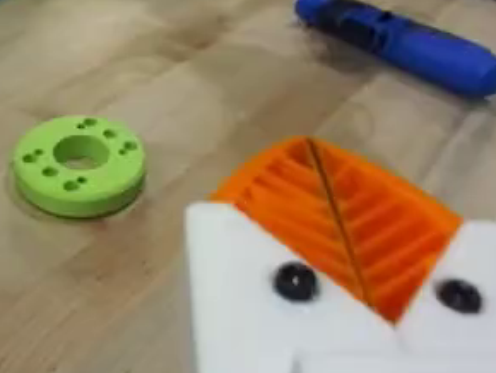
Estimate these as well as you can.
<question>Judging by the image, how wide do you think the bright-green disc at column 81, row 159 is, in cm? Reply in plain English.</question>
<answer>The physical width of the bright-green disc at column 81, row 159 comes out to 8.5cm.</answer>
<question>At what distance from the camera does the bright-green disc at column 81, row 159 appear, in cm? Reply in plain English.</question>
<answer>The distance between the lens and the bright-green disc at column 81, row 159 is 43.9cm.</answer>
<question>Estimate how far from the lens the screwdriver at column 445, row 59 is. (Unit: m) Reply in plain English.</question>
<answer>The camera is separated from the screwdriver at column 445, row 59 by 0.541m.</answer>
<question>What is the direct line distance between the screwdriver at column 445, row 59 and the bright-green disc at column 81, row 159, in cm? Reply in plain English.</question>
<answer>Going straight from the screwdriver at column 445, row 59 to the bright-green disc at column 81, row 159 covers 33.1cm.</answer>
